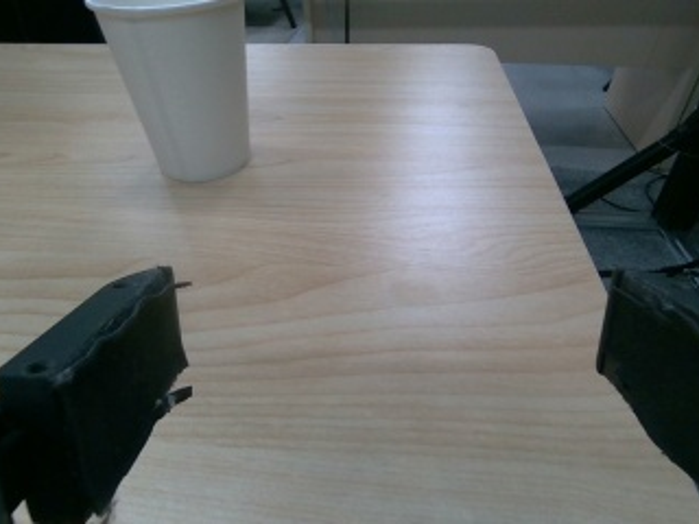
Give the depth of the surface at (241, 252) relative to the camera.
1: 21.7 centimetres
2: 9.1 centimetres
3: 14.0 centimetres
1
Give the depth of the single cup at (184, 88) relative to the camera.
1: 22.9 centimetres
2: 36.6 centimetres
1
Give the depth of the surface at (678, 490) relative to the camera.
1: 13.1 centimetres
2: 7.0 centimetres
1
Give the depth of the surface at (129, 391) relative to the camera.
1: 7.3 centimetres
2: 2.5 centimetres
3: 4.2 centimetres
1
